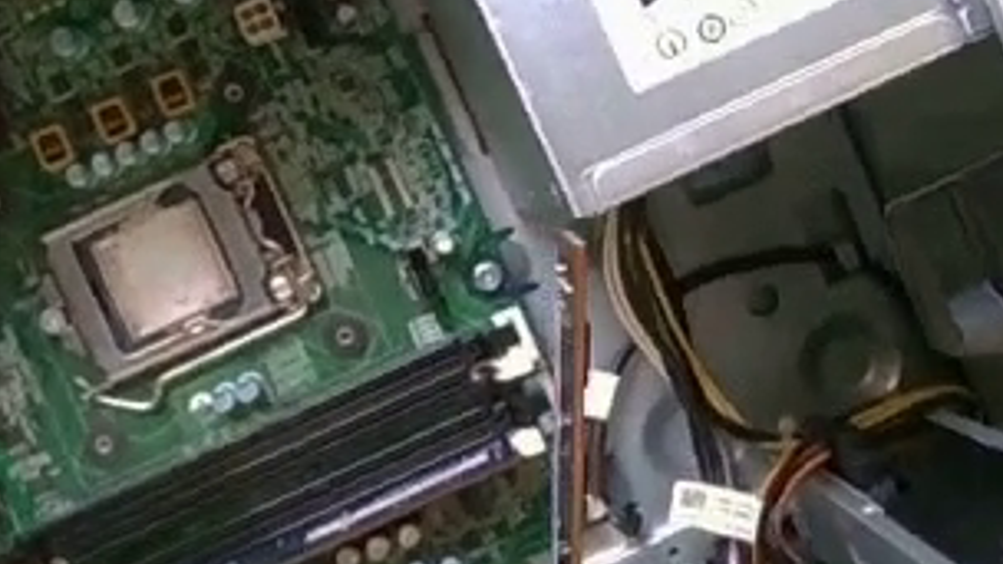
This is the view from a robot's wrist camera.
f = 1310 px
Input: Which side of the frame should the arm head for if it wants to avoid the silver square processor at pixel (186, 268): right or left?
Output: right
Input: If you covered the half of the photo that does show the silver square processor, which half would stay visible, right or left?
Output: right
